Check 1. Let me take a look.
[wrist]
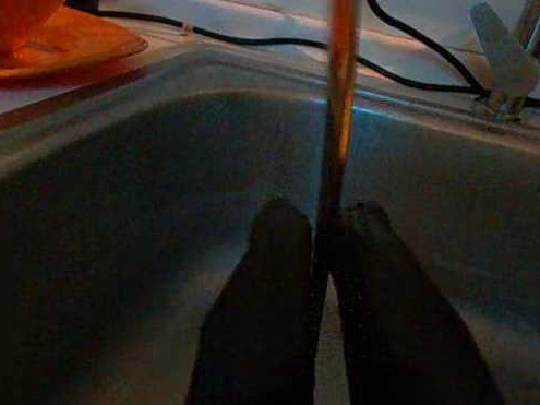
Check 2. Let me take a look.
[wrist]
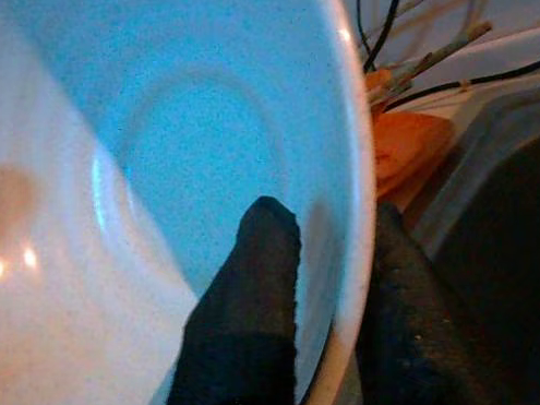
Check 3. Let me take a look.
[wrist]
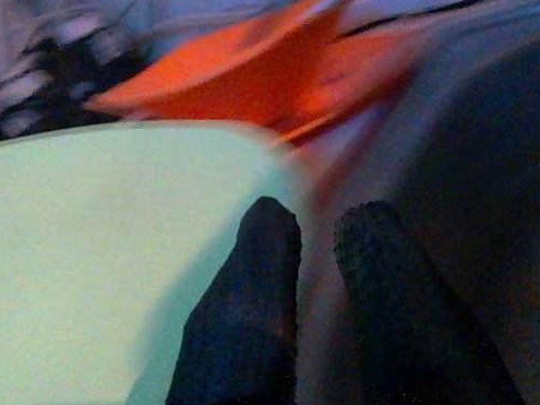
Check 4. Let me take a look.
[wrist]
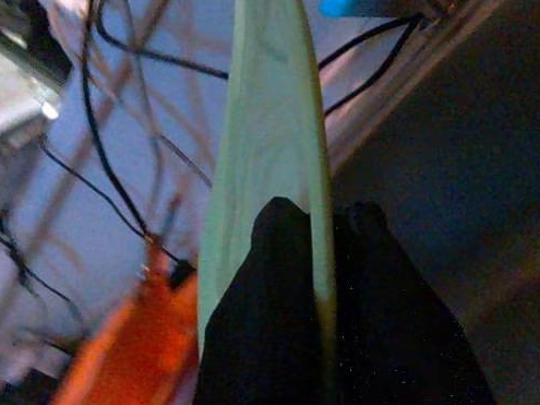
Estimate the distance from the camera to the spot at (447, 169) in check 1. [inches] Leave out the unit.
12.8
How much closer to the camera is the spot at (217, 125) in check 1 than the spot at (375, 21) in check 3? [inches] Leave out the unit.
3.5
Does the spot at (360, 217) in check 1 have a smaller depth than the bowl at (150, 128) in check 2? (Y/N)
Y.
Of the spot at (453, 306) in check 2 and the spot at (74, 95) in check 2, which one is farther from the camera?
spot at (74, 95) in check 2
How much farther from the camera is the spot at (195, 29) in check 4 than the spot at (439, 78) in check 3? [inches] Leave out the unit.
5.6
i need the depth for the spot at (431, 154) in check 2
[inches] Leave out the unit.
12.3
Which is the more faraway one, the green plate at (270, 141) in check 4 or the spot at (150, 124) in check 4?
spot at (150, 124) in check 4
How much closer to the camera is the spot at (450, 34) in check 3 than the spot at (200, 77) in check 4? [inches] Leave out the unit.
4.5
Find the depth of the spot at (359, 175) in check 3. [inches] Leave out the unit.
8.0
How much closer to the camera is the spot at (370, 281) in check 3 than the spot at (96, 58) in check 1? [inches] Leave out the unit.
7.5
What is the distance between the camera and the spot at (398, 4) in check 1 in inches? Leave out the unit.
14.9
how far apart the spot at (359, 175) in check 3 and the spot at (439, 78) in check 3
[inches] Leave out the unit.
4.3
